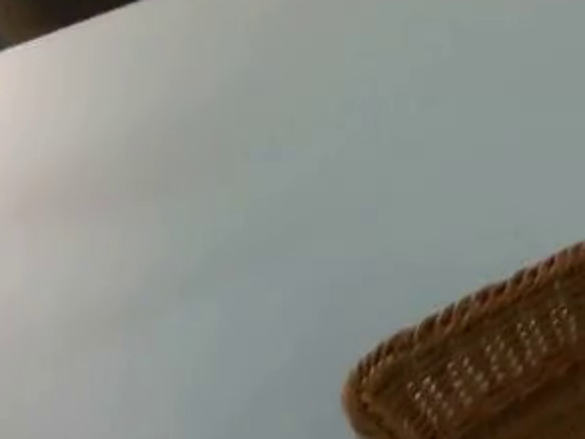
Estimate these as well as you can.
**The basket at pixel column 448, row 342 — depth? No need to be exact.**
22in

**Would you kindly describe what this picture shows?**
The picture shows part of a brown woven basket in the lower right corner against a plain, pale surface, with a dark area at the upper left.

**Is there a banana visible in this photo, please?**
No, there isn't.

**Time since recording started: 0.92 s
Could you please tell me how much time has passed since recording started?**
It has been 0.92 s since recording started.

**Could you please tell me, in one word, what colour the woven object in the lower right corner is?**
Brown

